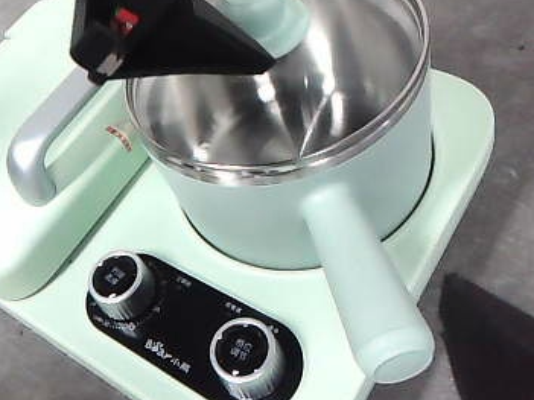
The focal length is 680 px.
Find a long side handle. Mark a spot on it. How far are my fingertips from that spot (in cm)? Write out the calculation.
Where the fingertips would meet: at (198, 299), depth ≈ 12.3 cm
Long side handle: at (358, 280), depth ≈ 28.7 cm
Forward = object depth − fingertip depth = 28.7 − 12.3 = 16.4 cm
Right of the fingertips ≈ 6.8 cm
Down from the fingertips ≈ 3.1 cm
Total distance = √(forward² + right² + down²) = √(16.4² + 6.8² + 3.1²) = 18.0 cm
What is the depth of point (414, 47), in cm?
32.6
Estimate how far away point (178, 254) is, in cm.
39.7
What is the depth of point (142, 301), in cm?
37.2
